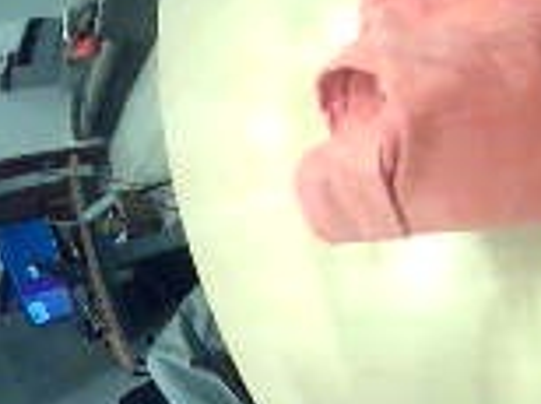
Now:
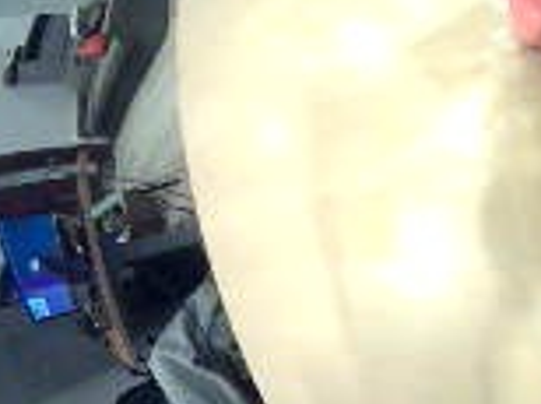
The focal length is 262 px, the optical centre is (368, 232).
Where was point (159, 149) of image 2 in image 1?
[155, 149]
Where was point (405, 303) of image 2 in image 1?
[397, 308]
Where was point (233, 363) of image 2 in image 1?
[232, 364]
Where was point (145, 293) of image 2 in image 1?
[144, 294]
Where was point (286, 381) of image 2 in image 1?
[280, 384]
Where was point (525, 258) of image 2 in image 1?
[524, 260]
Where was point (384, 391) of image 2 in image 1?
[378, 397]
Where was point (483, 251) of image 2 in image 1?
[478, 253]
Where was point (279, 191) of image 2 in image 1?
[265, 191]
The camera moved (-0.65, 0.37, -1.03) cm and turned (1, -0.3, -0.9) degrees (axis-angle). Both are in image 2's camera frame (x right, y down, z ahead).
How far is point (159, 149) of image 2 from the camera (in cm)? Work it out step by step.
In image 1: (155, 149)
Lens distortion: too large to triangulate
Estimated depth ≈ 181.7 cm
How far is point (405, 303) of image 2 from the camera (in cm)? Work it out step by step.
In image 1: (397, 308)
Lens distortion: small
Without the rotation = (397, 308) rotated by (-1, 0.3, 0.9) degrees = (397, 313)
Parallax in y = 313 - 303 = 10 px
Pixels from centre = 313 - 232 = 81 px
Depth = (focal length · move down - pixels from centre · move ahead) / parallax = (262 · 0.37 - 81 · (-1.03)) / 10 = (96.94 - (-83.43)) / 10 = 180.37 / 10 = 18.0 cm
